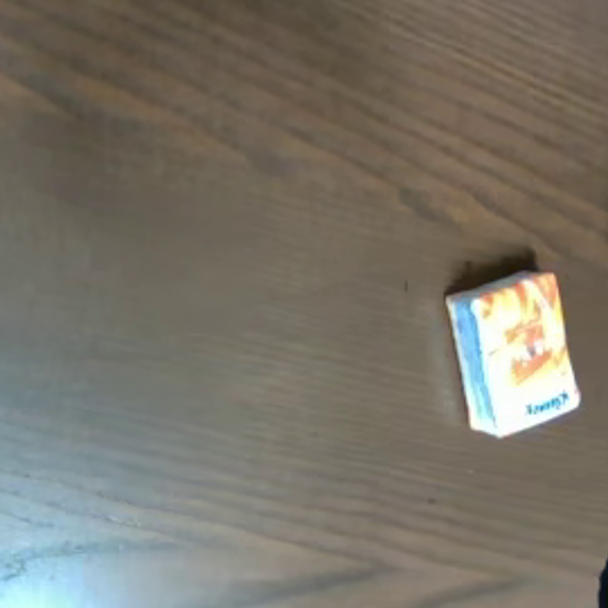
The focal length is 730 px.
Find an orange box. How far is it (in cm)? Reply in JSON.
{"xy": [507, 318], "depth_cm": 36.2}
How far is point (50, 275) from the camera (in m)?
0.323
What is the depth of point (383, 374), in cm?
37.6
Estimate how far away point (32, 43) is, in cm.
31.7
